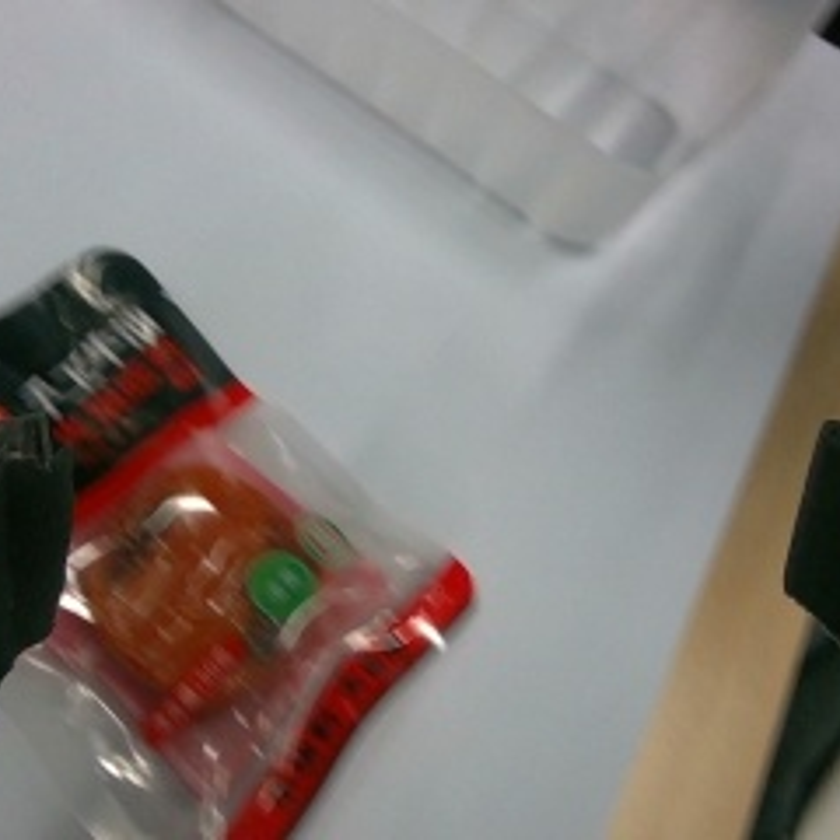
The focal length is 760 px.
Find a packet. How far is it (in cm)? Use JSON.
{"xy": [257, 600], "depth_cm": 18.9}
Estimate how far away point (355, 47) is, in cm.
29.2
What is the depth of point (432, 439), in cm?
25.2
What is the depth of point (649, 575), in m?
0.248
